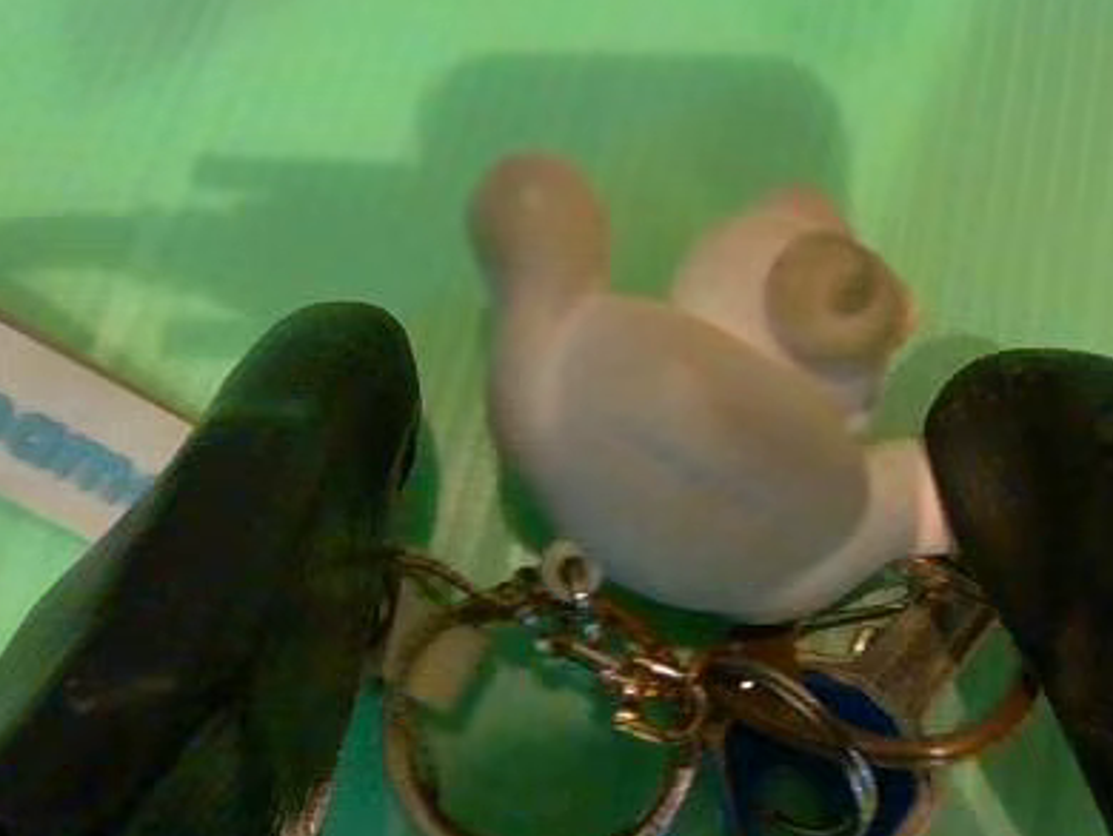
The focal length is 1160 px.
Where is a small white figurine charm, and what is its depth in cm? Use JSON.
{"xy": [677, 432], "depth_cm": 9.3}
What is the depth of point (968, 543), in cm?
9.5
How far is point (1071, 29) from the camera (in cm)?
13.2
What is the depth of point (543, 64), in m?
0.132
